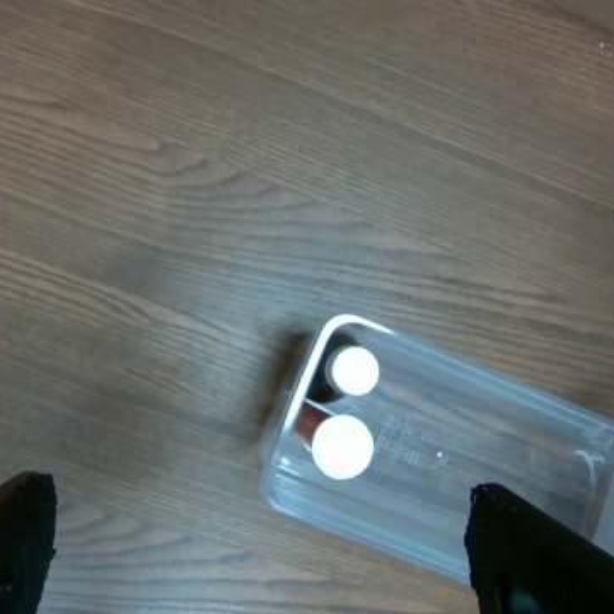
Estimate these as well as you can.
**Looking at the white round cap near (343, 444), how wide is it? Tell me briefly.**
Around 3.4cm, I'd say.

**What is the distance between the camera and the white round cap near (343, 444)? Answer in a sentence.**
I'd estimate 30.2cm.

